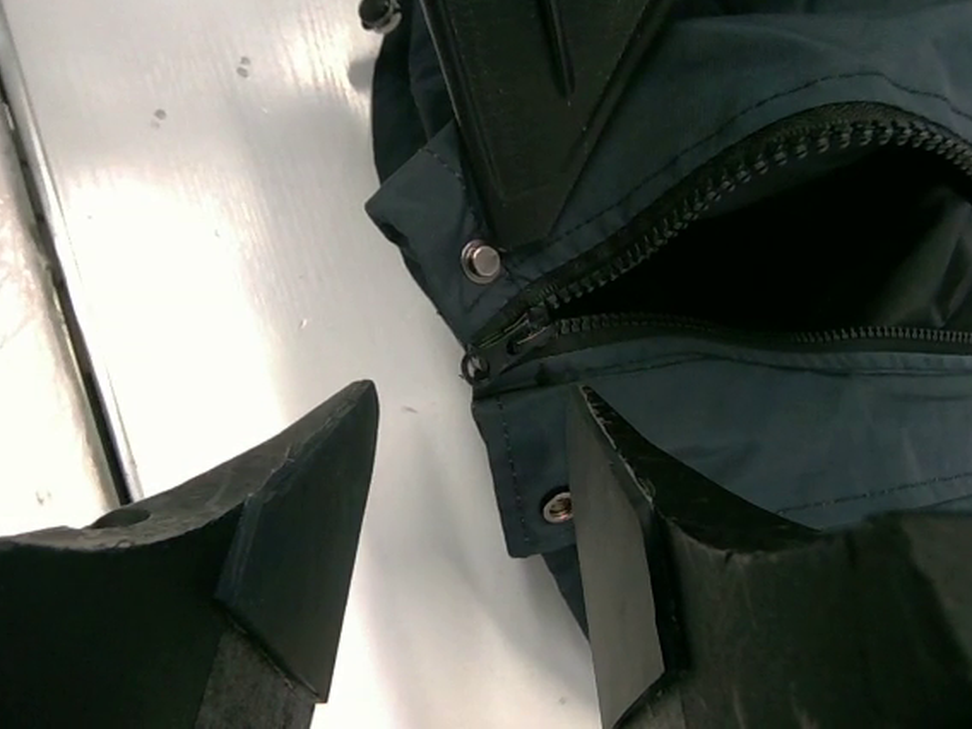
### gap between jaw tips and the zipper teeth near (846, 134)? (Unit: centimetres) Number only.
9

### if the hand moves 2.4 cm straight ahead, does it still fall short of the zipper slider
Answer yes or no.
No.

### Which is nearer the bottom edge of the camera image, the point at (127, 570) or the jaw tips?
The point at (127, 570).

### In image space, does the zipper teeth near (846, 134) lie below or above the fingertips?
Above.

